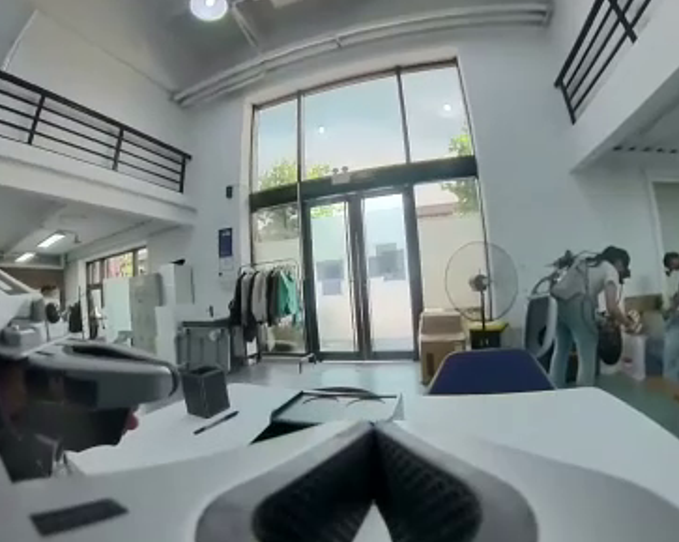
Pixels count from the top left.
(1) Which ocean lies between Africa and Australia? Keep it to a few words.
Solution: The Indian Ocean
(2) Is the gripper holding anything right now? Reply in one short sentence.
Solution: No, the gripper isn't holding anything.
(3) The spot at (620, 253) to the spot at (358, 264), how far in metres?
Solution: The distance is about 3.18 m.
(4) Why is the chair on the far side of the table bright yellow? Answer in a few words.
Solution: It's dark blue, not yellow.
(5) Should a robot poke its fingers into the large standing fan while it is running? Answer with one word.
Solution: No
